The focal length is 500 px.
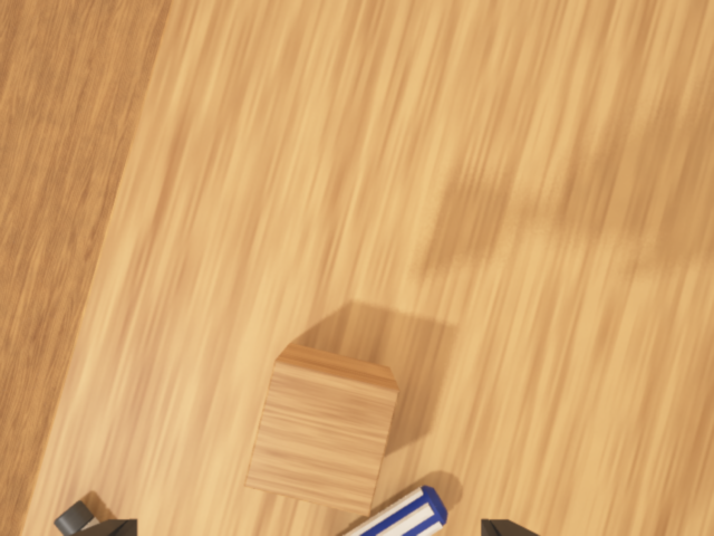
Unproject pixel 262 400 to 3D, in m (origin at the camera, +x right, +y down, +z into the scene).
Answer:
(-0.047, 0.066, 0.249)

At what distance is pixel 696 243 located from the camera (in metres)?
0.25

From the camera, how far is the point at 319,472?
198 millimetres

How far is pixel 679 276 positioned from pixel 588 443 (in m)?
0.10

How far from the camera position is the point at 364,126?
251 millimetres

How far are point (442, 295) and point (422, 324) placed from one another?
0.059 feet

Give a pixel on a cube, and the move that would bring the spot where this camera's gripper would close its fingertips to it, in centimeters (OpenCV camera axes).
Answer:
(324, 429), offset (-0.2, 0.4, 8.3)

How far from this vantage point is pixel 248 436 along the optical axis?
249 millimetres

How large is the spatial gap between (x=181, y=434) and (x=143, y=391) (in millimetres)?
29

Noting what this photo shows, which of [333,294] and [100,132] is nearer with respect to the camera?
[333,294]

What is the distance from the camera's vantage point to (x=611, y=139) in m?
0.25

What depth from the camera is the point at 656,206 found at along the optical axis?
0.832ft

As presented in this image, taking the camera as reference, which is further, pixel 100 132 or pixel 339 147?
pixel 100 132

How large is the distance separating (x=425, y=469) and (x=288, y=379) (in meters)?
0.10

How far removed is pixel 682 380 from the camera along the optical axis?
253 mm

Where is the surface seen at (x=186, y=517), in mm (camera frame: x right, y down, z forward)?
(-85, 125, 248)

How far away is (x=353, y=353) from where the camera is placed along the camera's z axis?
250 millimetres
